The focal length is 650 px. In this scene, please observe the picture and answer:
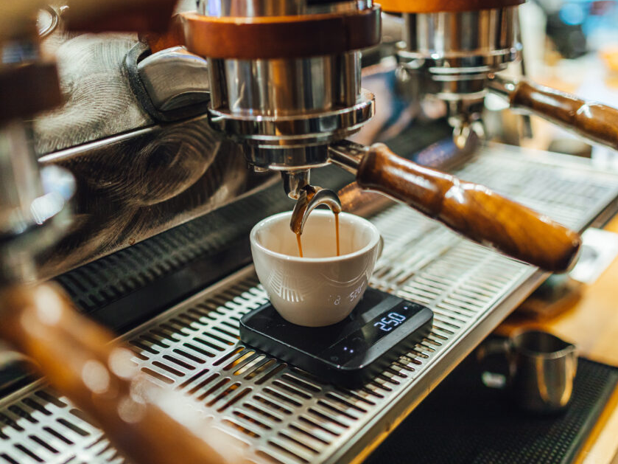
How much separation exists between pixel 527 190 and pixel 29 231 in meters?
0.67

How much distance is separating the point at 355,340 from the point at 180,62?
26 cm

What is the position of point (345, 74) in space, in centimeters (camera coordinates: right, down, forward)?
(2, -10, 41)

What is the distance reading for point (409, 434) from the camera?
2.30 ft

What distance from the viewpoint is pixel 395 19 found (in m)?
0.80

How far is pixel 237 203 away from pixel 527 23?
1.25 meters

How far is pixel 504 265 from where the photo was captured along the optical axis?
65 cm

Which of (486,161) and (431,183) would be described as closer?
(431,183)

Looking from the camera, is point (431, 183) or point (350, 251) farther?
point (350, 251)

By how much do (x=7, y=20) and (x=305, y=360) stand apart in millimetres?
321

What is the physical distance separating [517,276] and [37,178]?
47 cm

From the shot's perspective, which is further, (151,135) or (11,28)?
(151,135)

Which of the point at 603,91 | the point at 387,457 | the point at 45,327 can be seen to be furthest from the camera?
the point at 603,91

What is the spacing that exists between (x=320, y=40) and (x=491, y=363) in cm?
59

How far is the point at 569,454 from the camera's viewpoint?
2.15 ft

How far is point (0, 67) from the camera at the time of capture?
0.77 ft

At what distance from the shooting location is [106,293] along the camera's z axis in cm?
53

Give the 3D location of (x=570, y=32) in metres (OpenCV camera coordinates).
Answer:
(1.00, -0.76, 2.48)

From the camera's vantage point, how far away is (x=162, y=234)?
1.84ft

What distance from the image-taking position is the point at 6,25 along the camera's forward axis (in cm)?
23

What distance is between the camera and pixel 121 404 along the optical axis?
0.26m

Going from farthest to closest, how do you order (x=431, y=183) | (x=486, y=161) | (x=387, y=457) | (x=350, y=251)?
(x=486, y=161) → (x=387, y=457) → (x=350, y=251) → (x=431, y=183)

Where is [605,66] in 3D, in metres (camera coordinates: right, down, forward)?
(0.95, -0.53, 2.08)
